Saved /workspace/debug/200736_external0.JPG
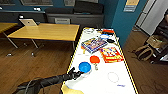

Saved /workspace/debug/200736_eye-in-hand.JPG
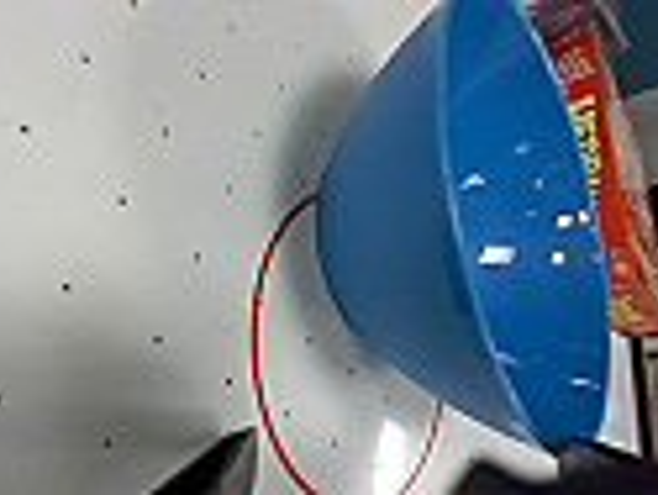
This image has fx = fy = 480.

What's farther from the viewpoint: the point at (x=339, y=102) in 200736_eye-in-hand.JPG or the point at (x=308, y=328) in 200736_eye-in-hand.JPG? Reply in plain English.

Of the point at (x=339, y=102) in 200736_eye-in-hand.JPG and the point at (x=308, y=328) in 200736_eye-in-hand.JPG, the more remote from the camera is the point at (x=339, y=102) in 200736_eye-in-hand.JPG.

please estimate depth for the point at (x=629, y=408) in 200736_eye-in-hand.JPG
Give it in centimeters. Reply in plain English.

Measured from the camera, the point at (x=629, y=408) in 200736_eye-in-hand.JPG is 55 cm away.

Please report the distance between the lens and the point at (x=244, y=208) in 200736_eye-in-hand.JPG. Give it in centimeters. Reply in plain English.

In camera coordinates, the point at (x=244, y=208) in 200736_eye-in-hand.JPG has a depth of 15 cm.

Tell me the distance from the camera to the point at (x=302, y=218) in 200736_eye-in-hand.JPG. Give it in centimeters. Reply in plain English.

The point at (x=302, y=218) in 200736_eye-in-hand.JPG sits 17 cm from the camera.

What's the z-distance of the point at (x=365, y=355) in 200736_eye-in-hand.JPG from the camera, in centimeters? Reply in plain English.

Measured from the camera, the point at (x=365, y=355) in 200736_eye-in-hand.JPG is 19 cm away.

